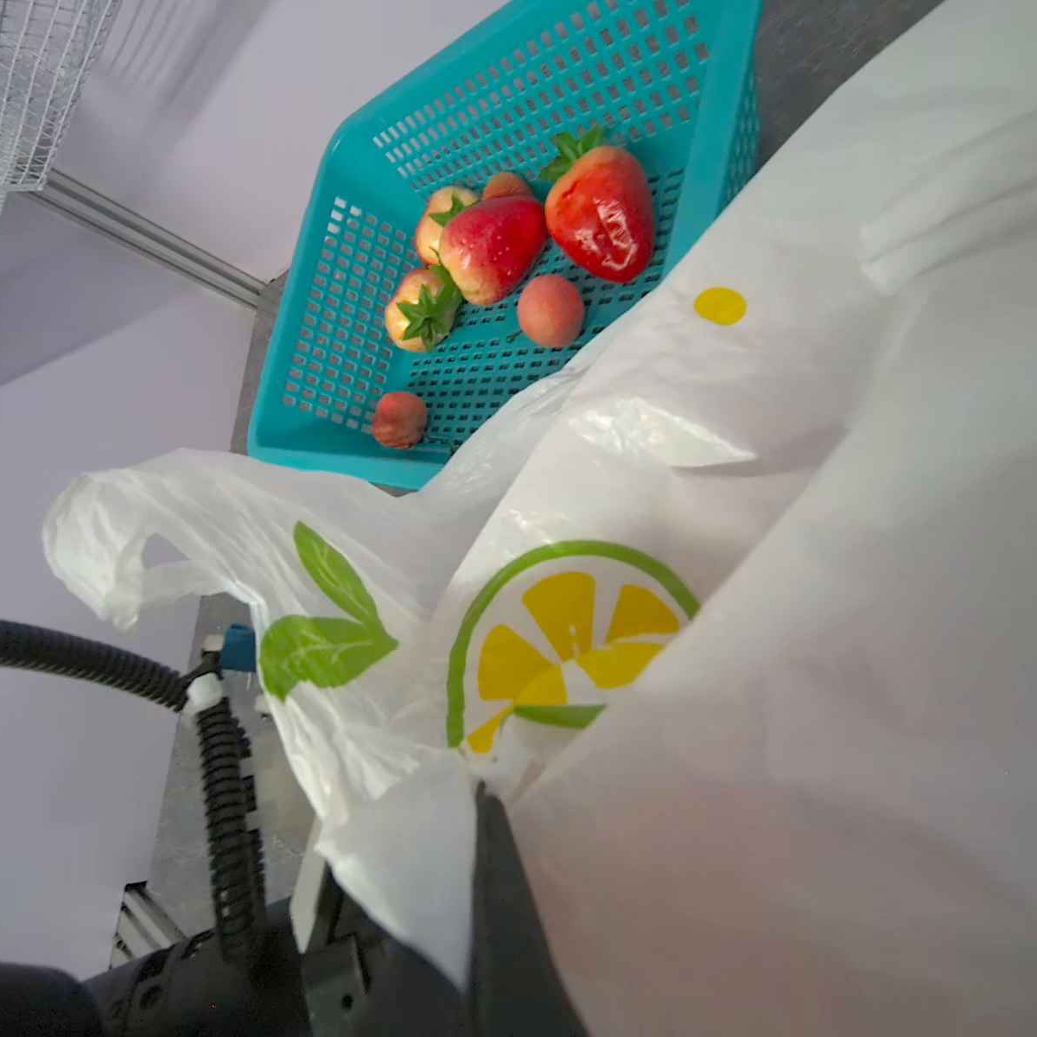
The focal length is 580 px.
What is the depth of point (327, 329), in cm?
47.9
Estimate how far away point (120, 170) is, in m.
0.670
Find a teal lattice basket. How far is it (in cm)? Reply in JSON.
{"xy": [639, 70], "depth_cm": 32.2}
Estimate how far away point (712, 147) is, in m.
0.209
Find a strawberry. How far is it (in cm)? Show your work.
Position in the image: (599, 206)
Edge pixels: (545, 215), (652, 199)
Span in pixels = √((652 − 545)² + (215 − 199)²) = 108 px
Actual span ≈ 6.1 cm
Distance from the camera = focal length × actual span / span in pixels = 580 × 6.1 / 108 = 32.8 cm
